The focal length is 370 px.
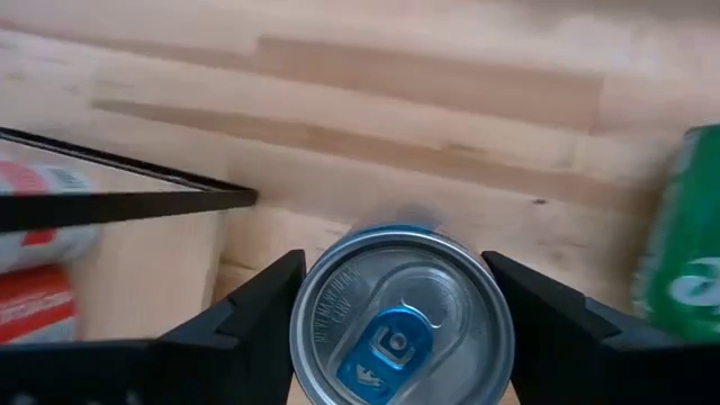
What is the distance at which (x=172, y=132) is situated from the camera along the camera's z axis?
253mm

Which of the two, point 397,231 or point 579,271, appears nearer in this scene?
point 397,231

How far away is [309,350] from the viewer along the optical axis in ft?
0.276

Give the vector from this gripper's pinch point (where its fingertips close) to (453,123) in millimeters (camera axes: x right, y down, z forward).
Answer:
(45, -69, 124)

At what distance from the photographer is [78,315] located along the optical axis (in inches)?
8.58

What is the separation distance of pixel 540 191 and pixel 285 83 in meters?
0.180

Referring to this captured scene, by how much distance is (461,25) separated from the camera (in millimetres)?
228

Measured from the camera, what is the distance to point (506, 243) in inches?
9.22

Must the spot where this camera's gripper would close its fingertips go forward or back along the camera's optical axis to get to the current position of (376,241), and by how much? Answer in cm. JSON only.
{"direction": "back", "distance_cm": 2.4}

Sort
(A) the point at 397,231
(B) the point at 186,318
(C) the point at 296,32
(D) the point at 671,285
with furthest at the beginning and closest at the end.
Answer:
(C) the point at 296,32
(B) the point at 186,318
(D) the point at 671,285
(A) the point at 397,231

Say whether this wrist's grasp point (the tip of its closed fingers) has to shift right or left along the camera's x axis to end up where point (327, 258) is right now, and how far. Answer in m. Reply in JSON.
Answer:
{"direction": "left", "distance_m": 0.020}

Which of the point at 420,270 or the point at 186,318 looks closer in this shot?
the point at 420,270

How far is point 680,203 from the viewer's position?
0.190 m

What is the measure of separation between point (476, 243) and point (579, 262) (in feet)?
0.215

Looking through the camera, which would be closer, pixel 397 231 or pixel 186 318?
pixel 397 231

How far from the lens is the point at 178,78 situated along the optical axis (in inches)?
9.84

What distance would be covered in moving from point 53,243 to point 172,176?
0.080 meters

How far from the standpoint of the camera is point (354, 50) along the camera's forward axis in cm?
23.6

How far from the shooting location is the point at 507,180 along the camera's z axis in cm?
23.2

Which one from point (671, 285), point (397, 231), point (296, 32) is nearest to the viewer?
point (397, 231)

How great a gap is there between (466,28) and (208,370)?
0.238m

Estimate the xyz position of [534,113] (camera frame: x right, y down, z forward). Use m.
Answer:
(0.105, -0.056, 0.227)

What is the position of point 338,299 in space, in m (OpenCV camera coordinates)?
(-0.007, 0.023, 0.086)

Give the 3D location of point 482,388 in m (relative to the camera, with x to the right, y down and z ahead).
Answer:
(0.027, 0.043, 0.083)

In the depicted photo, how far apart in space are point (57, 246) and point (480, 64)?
0.864 ft

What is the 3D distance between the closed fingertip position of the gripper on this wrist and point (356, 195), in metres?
0.136

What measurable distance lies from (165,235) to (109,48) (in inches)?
5.85
